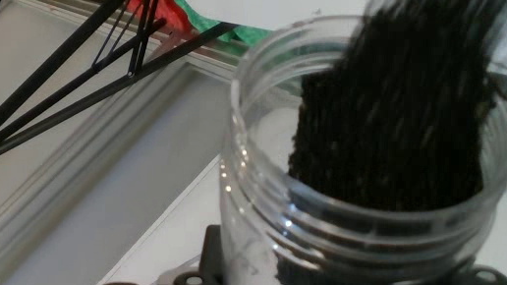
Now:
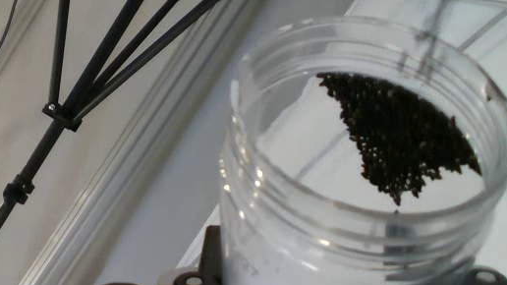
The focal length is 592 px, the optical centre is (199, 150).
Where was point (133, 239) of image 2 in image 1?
out of view
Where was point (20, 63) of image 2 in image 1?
out of view
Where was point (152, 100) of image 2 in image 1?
[51, 165]
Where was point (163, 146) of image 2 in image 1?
[53, 214]
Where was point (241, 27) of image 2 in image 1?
[154, 110]
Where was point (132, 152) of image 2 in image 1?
[18, 215]
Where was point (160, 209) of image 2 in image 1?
[35, 280]
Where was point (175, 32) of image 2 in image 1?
[83, 105]
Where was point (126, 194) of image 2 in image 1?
[3, 258]
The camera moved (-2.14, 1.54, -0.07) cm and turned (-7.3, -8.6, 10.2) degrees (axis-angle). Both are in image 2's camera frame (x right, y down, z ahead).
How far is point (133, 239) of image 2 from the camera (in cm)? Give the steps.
Match in image 1: out of view, so can't triangulate
Depth by eye ≈ 113.1 cm
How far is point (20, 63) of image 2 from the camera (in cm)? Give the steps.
Match in image 1: out of view, so can't triangulate
Depth by eye ≈ 277.4 cm
